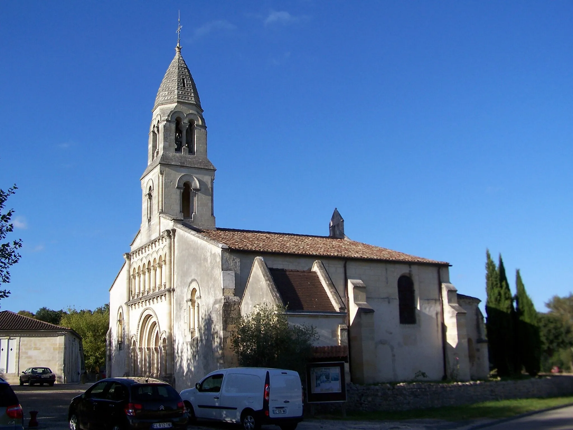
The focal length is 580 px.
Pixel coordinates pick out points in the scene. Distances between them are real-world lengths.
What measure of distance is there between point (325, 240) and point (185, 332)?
10272mm

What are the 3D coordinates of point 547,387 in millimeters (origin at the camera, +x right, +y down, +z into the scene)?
(14906, 9839, 32969)

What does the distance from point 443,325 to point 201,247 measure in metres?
14.7

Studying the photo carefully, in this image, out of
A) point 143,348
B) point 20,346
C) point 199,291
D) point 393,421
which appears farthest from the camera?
point 20,346

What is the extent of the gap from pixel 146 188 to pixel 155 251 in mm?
4776

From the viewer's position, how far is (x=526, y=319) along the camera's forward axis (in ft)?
121

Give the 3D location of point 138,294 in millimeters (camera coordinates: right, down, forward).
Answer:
(-9429, 5039, 36656)

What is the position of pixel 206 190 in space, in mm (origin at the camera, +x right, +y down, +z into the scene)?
(-4910, -1522, 35469)

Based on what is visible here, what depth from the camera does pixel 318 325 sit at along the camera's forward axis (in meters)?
25.1

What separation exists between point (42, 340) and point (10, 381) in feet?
12.6

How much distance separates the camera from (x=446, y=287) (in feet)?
110

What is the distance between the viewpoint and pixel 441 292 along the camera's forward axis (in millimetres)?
33688

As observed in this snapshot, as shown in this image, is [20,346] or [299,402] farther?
[20,346]

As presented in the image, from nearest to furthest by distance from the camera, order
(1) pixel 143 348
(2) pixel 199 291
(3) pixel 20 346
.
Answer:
(2) pixel 199 291
(1) pixel 143 348
(3) pixel 20 346

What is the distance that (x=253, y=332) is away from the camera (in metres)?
23.0

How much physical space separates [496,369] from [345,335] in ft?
62.3

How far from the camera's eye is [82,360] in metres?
70.6

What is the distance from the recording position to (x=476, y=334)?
1401 inches

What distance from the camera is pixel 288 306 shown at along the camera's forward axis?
82.1 feet

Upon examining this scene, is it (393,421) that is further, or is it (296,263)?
(296,263)

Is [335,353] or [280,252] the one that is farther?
[280,252]

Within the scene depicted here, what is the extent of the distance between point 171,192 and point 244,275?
32.2ft

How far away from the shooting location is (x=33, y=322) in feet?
160
